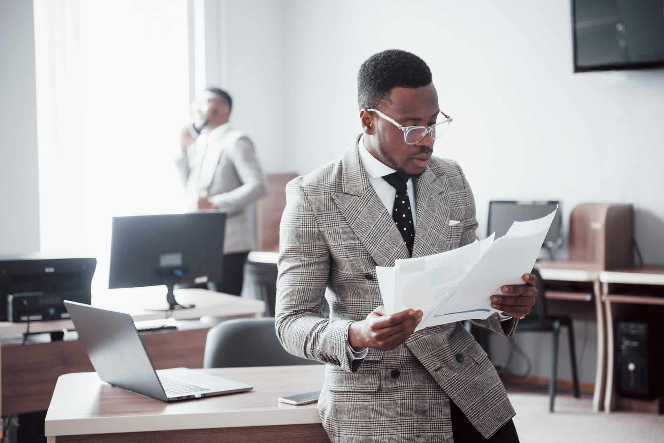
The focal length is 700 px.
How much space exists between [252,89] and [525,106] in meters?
2.25

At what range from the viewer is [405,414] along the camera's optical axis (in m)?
1.46

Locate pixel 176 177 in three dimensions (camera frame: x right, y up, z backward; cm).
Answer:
(-116, 33, -521)

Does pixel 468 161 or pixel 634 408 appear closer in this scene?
pixel 634 408

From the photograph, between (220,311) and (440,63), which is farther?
(440,63)

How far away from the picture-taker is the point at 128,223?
2777 mm

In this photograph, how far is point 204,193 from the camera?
160 inches

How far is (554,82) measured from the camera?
475cm

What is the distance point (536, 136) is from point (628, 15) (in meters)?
0.96

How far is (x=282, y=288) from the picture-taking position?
5.06 ft

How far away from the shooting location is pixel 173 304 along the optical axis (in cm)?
296

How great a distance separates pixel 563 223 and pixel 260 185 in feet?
6.86

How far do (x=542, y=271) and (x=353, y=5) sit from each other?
9.05ft

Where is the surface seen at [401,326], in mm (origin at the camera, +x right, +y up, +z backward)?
(122, -184, -1228)

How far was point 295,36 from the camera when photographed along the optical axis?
6.05 meters

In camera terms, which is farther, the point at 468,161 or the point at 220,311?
the point at 468,161

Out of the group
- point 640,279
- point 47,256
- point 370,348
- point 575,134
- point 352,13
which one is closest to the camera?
point 370,348

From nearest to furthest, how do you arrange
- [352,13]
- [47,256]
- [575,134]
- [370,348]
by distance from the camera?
1. [370,348]
2. [47,256]
3. [575,134]
4. [352,13]

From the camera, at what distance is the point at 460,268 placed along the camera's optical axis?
129cm

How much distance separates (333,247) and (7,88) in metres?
3.43

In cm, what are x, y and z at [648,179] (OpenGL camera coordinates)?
(201, 26, -444)

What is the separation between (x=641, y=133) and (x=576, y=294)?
114 cm

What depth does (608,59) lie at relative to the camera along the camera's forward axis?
435 centimetres
